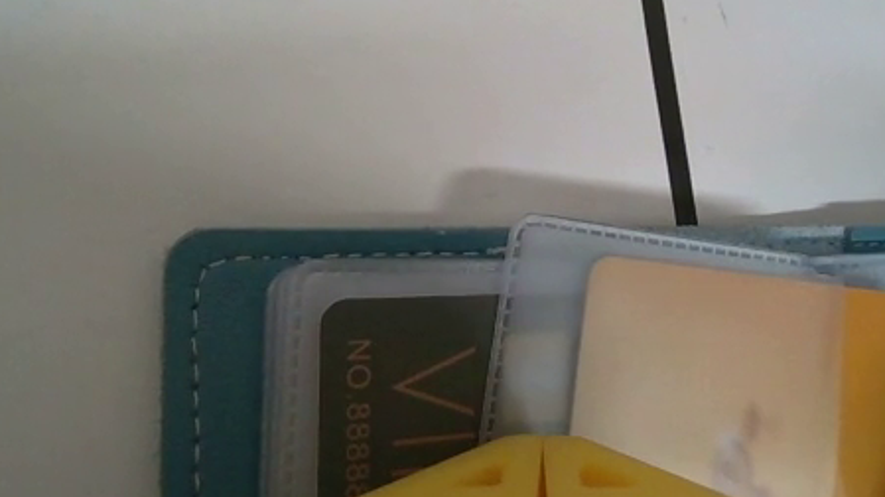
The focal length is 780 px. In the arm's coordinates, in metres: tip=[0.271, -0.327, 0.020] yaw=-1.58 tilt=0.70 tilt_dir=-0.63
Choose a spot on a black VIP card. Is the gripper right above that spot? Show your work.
Black VIP card: pixel (405, 361)
Spot straight below the gripper: (501, 449)
Offset right in the picture: about -0.017 m
Offset up in the picture: about 0.014 m
Picture right, in the arm's axes = (cos(yaw), sin(yaw)) = (cos(-1.58), sin(-1.58)) = (-0.009, -1.000)
Picture up, in the arm's axes = (-sin(yaw), cos(yaw)) = (1.000, -0.009)
Move = offset right * picture right + offset up * picture up = -0.017 * (-0.009, -1.000) + 0.014 * (1.000, -0.009) = (0.014, 0.017) m
Target = tip + move = (0.271, -0.327) + (0.014, 0.017) = (0.285, -0.310) m
Length of the move = sqrt(0.014^2 + 0.017^2) = 0.022 m
Lined up (within 0.02 m)? 0.022 >= 0.02, so no
